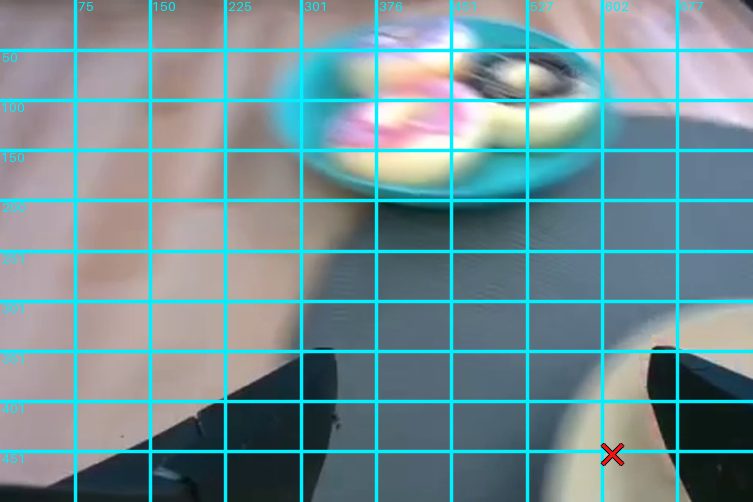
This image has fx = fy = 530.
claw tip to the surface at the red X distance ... 97 mm
